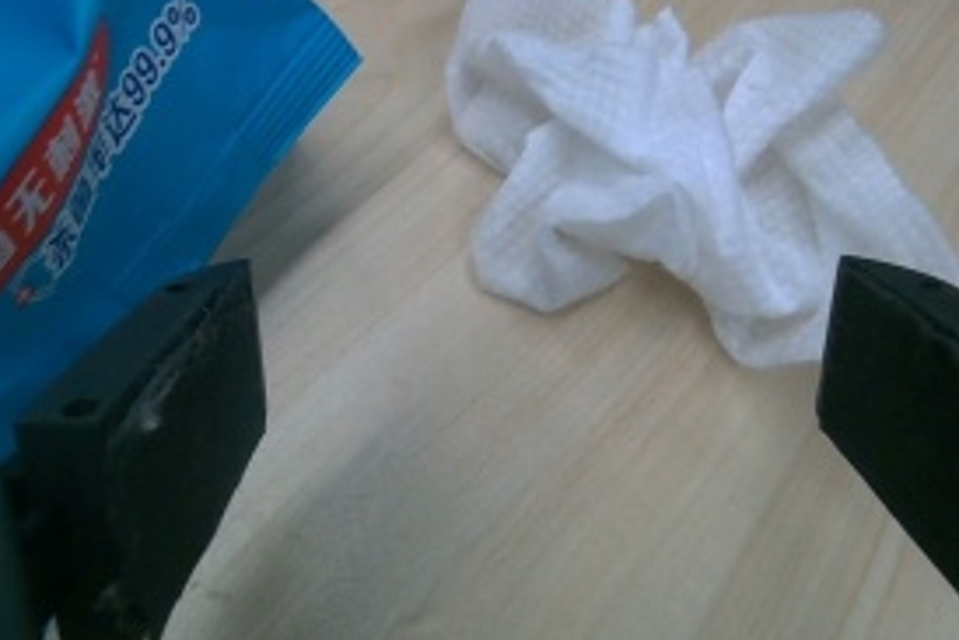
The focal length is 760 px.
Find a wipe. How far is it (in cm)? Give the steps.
Position in the image: (687, 159)
Edges: (449, 87), (939, 230)
Apparent size = √((939 - 449)² + (230 - 87)²) = 510 px
Actual size ≈ 11.0 cm
Depth = focal length × actual size / apparent size = 760 × 11.0 / 510 = 16.4 cm
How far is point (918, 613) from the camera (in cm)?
14.7
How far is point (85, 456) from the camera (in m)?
0.06
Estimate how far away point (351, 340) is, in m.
0.15
